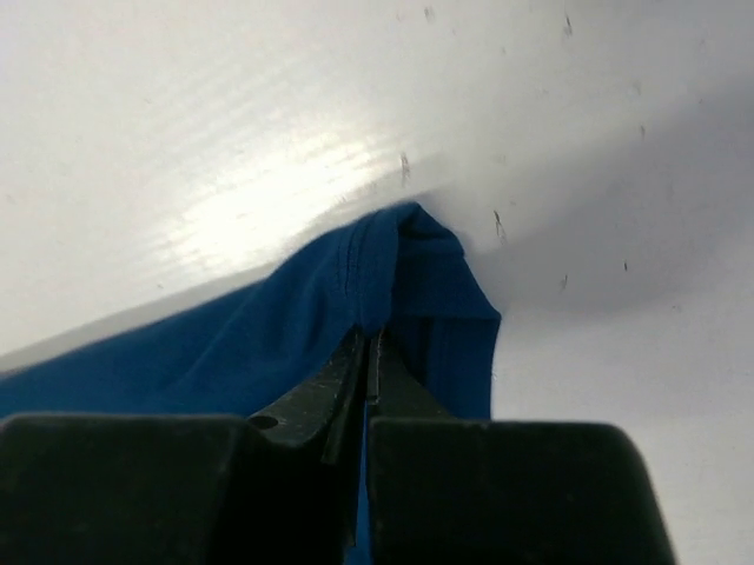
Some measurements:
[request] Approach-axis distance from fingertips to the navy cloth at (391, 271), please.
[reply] Still 1.2 cm.
